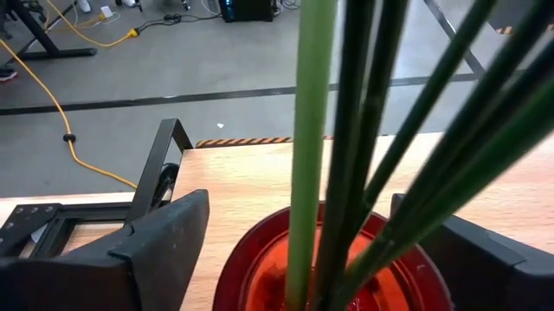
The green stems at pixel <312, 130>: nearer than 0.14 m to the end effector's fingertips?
Yes

